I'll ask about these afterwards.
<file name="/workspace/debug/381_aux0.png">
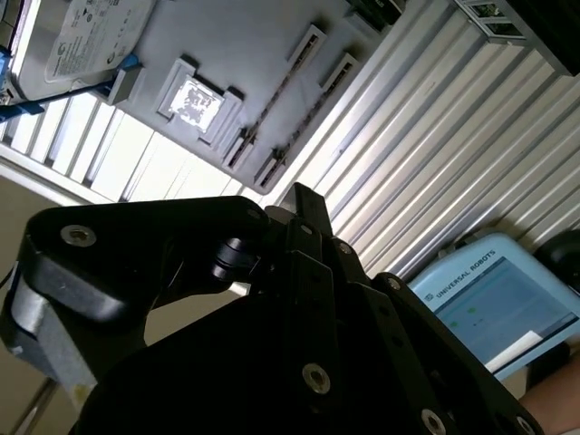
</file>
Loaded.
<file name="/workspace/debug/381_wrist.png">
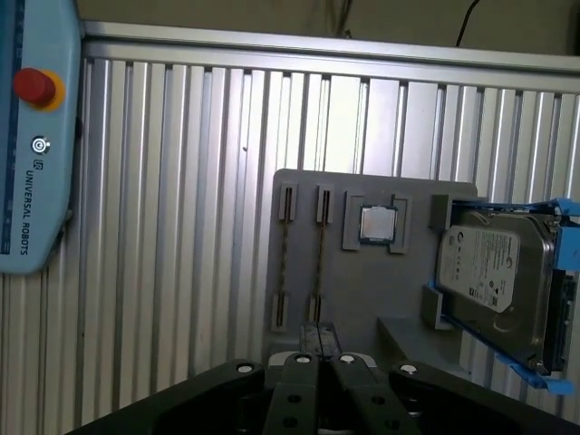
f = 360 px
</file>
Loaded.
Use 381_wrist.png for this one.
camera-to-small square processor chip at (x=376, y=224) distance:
35.0 centimeters
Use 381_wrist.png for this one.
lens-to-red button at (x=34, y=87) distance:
30.3 centimeters
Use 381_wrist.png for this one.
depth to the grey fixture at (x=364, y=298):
36.6 centimeters
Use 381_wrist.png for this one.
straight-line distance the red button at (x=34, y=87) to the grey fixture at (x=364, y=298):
35.8 centimeters
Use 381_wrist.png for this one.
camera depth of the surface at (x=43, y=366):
37.7 centimeters
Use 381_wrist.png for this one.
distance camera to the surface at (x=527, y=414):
8.0 centimeters
